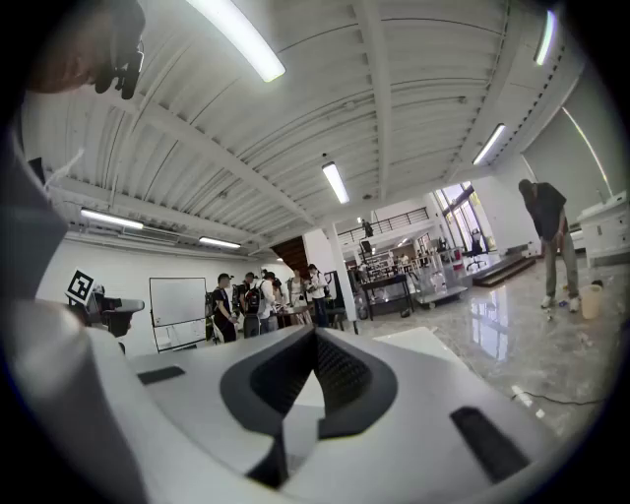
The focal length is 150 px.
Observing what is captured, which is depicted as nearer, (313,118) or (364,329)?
(313,118)

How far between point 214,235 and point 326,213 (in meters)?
3.173

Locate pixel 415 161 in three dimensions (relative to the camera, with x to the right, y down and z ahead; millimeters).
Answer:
(2037, -1745, 2358)

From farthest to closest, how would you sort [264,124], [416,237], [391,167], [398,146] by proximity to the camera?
[416,237]
[391,167]
[398,146]
[264,124]

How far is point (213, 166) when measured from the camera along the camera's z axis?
1.640m

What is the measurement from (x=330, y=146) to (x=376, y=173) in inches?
50.88

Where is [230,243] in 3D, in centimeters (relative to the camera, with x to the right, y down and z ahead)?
(-214.2, -14.1, 351.6)

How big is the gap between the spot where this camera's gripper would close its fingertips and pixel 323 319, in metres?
3.467

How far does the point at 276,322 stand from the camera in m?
2.193

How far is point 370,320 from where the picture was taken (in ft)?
10.080

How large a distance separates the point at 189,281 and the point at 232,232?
5.037ft

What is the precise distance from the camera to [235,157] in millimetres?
1628

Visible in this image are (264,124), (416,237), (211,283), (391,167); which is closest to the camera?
(264,124)

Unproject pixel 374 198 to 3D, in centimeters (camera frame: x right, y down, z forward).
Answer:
(162.1, -136.1, 368.2)

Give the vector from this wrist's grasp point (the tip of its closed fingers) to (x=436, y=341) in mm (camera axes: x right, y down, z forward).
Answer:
(820, 559, 611)

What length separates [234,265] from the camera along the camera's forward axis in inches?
189.79

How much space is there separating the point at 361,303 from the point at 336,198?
2.711 meters

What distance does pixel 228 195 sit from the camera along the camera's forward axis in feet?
7.576

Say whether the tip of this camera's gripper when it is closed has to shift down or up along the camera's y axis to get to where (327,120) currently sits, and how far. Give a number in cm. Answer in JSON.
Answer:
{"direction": "up", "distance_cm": 157.8}

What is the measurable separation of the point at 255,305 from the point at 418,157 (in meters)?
3.921

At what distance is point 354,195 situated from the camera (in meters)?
3.341

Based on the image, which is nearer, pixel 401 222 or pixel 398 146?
pixel 398 146

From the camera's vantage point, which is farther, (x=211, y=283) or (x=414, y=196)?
(x=211, y=283)

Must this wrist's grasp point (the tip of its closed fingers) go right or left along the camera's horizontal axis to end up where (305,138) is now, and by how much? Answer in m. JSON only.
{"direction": "left", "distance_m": 0.100}

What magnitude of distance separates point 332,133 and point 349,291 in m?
3.338

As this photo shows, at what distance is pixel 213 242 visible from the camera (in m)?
3.109

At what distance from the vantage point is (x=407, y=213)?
498.1cm
